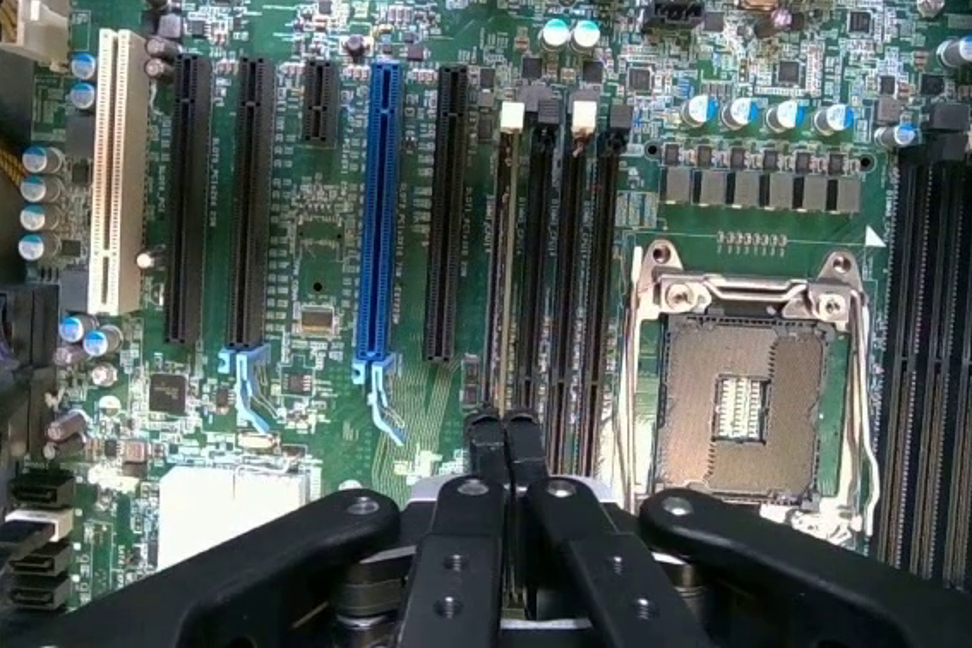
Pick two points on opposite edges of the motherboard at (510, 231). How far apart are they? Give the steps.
Physical size ≈ 27.2 cm
Opposite edges: (31, 265), (893, 205)
Size in the image = sqrt((893 - 31)^2 + (265 - 205)^2) = 864 px
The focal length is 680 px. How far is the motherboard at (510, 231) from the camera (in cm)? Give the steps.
Depth = focal length * physical size / size in the image = 680 * 27.2 / 864 = 21.4 cm
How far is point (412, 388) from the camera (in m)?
0.214
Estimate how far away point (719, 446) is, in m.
0.209
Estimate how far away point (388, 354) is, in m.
0.212
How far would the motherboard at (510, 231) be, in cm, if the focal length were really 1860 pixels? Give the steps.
Depth = focal length * physical size / size in the image = 1860 * 27.2 / 864 = 58.6 cm
